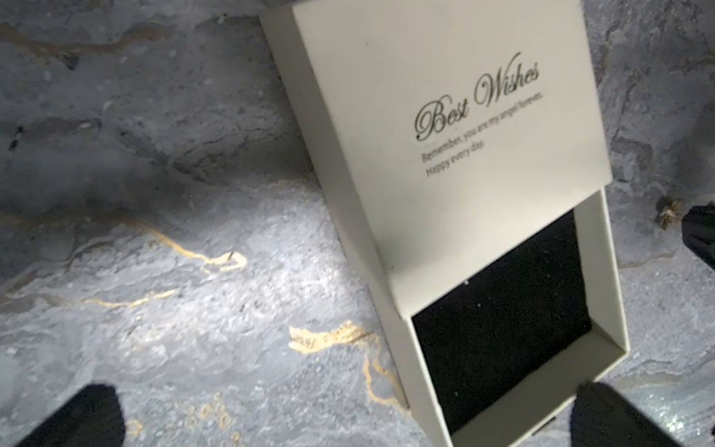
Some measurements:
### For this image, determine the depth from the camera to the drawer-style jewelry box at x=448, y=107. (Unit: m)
0.117

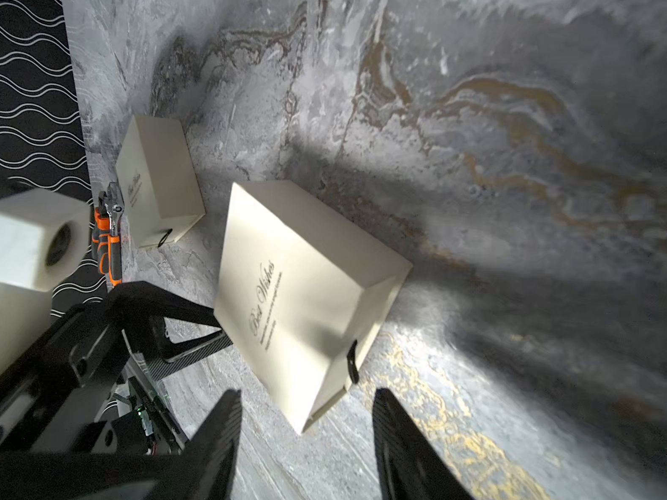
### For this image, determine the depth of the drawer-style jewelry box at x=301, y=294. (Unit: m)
0.108

